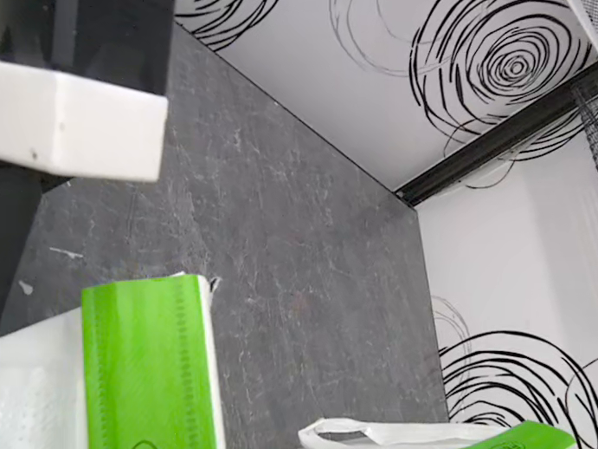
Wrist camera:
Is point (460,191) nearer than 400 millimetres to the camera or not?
Nope.
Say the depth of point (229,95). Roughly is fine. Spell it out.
Seven hundred twelve millimetres.
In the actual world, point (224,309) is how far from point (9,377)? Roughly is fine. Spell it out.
Three hundred ninety-eight millimetres.
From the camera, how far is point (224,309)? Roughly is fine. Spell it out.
Five hundred fifty-five millimetres.
